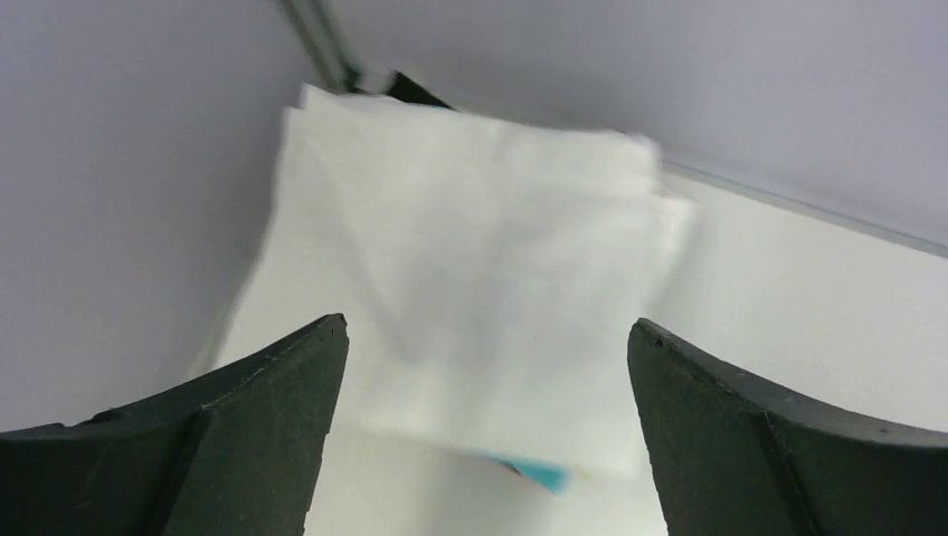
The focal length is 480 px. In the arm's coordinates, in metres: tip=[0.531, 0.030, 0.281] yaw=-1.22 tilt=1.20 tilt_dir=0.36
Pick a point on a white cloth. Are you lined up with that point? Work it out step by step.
White cloth: at (482, 231)
Going straight down, the gripper lands at: (484, 382)
Error right in the image ≈ -0.002 m
Error up in the image ≈ 0.097 m
Image right, in the arm's axes = (cos(yaw), sin(yaw)) = (cos(-1.22), sin(-1.22)) = (0.344, -0.939)
Image up, in the arm's axes = (-sin(yaw), cos(yaw)) = (0.939, 0.344)
Move = error right × image right + error up × image up = -0.002 × (0.344, -0.939) + 0.097 × (0.939, 0.344) = (0.090, 0.035) m
Goal = tip + move = (0.531, 0.030) + (0.090, 0.035) = (0.621, 0.065) m
Length of the move = √(0.090² + 0.035²) = 0.097 m
Lined up (within 0.02 m)? 0.097 ≥ 0.02, so no
